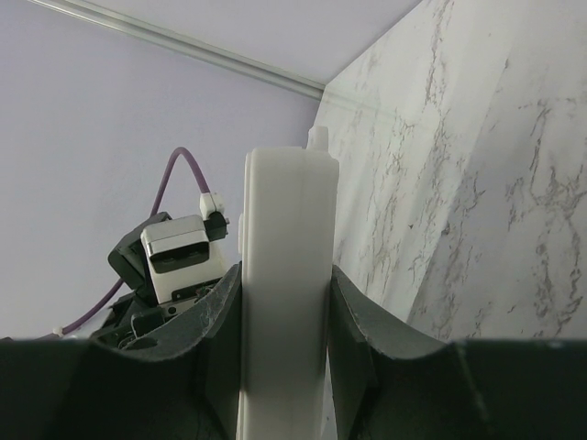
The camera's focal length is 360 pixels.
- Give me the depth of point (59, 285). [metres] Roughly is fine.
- Relative to the camera, point (59, 285) sits at a depth of 0.79 metres.
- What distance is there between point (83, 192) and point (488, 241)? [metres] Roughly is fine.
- The distance from point (83, 192) to point (488, 241) is 0.81 metres.
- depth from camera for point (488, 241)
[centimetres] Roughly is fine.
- Point (488, 241) appears at a camera distance of 15 centimetres.
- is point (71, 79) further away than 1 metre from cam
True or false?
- false
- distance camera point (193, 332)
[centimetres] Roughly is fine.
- Seen from the camera, point (193, 332) lies at a depth of 8 centimetres.
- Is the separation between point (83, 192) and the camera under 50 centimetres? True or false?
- false
